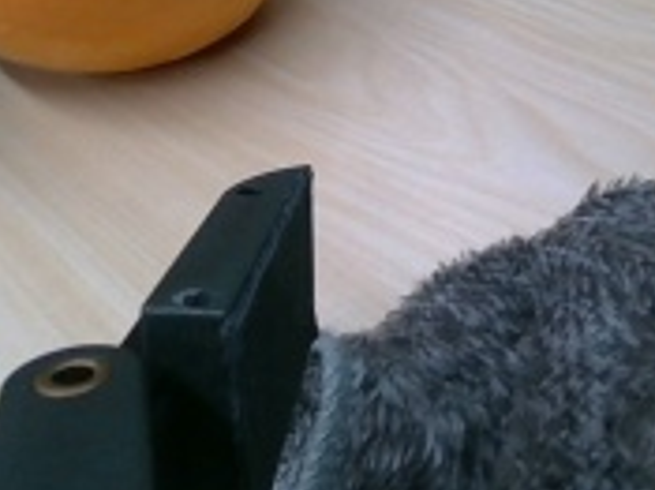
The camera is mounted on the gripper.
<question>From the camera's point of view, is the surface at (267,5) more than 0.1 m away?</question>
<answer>yes</answer>
